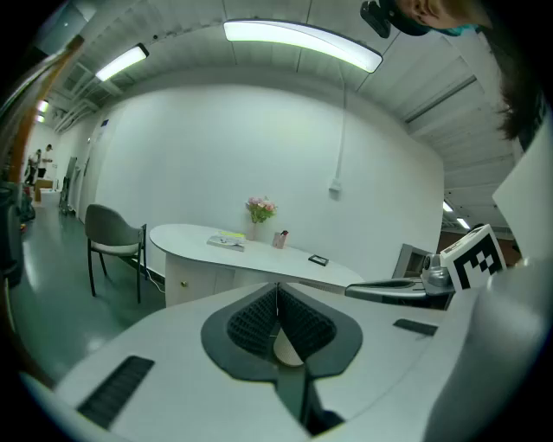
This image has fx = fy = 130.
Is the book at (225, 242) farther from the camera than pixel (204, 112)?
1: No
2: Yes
1: No
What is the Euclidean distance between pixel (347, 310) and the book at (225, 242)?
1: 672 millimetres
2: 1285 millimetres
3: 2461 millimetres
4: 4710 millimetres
1: 672 millimetres
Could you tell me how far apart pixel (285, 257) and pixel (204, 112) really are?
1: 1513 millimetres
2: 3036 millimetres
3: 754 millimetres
1: 1513 millimetres
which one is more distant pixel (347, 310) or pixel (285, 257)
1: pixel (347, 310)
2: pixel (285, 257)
2: pixel (285, 257)
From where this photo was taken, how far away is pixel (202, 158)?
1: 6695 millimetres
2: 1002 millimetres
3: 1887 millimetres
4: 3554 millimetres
2: 1002 millimetres
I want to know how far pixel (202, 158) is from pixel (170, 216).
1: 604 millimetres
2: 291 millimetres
1: 604 millimetres
